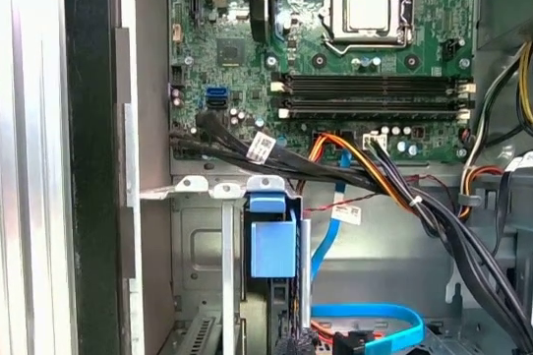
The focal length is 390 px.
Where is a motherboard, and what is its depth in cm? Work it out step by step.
Location: (296, 49)
Edge pixels: (170, 62), (471, 62)
Apparent span = 471 − 170 = 301 px
Real span ≈ 24.2 cm
Distance = focal length × real span ÷ apparent span = 390 × 24.2 ÷ 301 = 31.4 cm
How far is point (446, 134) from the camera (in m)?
0.319
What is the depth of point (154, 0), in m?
0.281
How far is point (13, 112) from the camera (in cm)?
33.2
